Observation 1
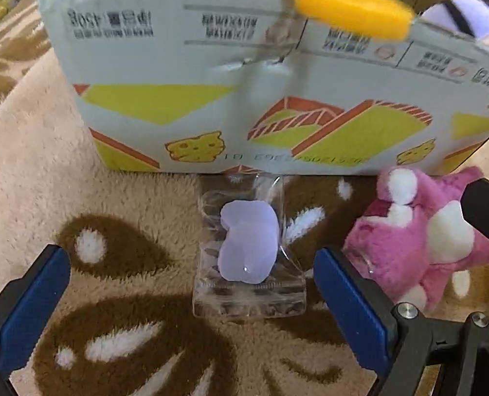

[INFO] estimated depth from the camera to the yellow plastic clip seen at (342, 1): 4 cm.
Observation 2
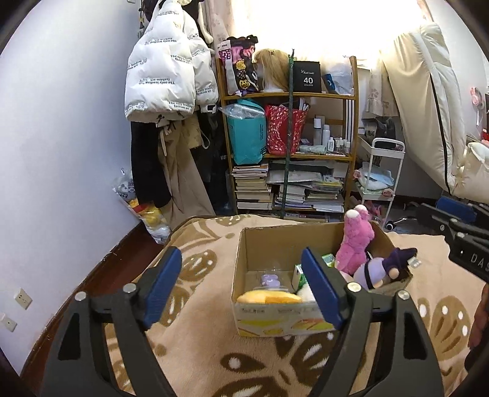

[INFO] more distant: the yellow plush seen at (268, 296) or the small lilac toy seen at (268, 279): The small lilac toy.
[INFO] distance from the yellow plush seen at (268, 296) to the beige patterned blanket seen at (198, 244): 29 cm.
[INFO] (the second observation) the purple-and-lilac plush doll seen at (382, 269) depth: 17 cm.
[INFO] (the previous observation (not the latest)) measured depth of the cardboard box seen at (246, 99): 11 cm.
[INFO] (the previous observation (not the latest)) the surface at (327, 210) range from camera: 18 cm.
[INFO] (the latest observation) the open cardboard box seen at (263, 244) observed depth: 31 cm.
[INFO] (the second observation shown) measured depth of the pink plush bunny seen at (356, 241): 24 cm.
